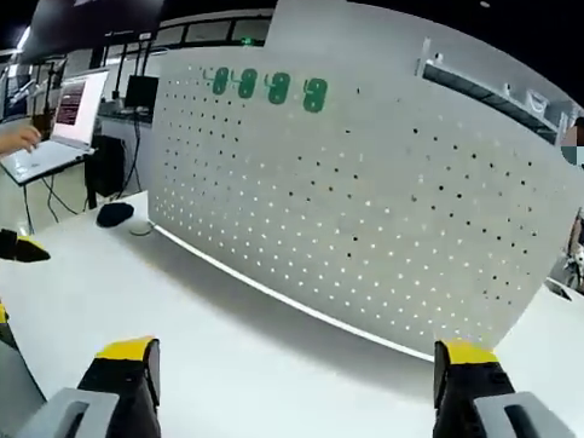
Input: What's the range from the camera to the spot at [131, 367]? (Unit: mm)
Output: Looks like 68 mm.
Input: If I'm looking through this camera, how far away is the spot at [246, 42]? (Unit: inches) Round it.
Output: The camera is 123 in from the spot at [246, 42].
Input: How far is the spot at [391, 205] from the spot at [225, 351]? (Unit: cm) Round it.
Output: It comes to 28 cm.
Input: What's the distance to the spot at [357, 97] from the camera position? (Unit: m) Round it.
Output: Depth: 0.27 m.
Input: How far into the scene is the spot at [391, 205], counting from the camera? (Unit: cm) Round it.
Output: Depth: 30 cm.
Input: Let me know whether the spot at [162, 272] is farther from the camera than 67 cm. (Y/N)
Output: N.
